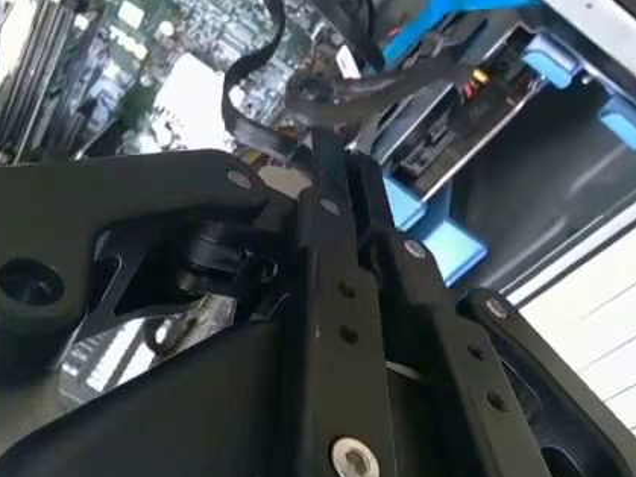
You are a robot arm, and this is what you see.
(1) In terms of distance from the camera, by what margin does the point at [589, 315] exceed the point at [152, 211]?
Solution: Depth difference is 34.4 cm.
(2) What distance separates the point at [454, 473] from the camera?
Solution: It's roughly 7.9 cm from the lens.
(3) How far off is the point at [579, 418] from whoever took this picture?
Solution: I'd say 9.9 cm.
